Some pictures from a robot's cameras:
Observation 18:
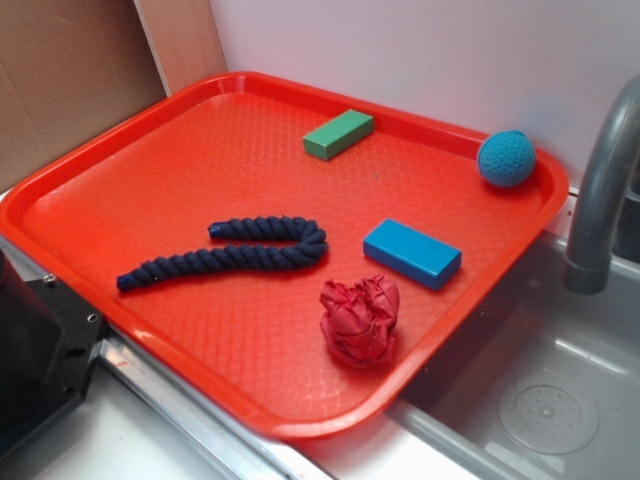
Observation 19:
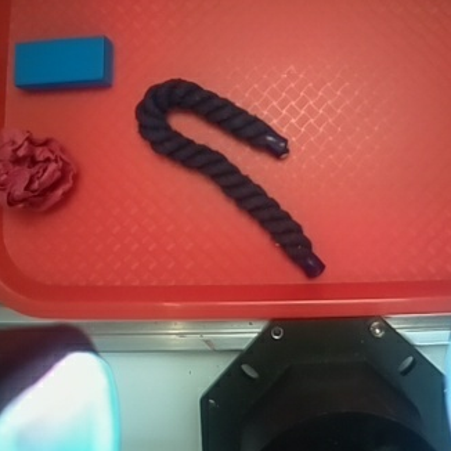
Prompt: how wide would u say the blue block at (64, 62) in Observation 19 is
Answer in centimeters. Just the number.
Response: 3.1

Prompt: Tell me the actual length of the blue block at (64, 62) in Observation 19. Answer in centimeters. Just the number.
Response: 6.2

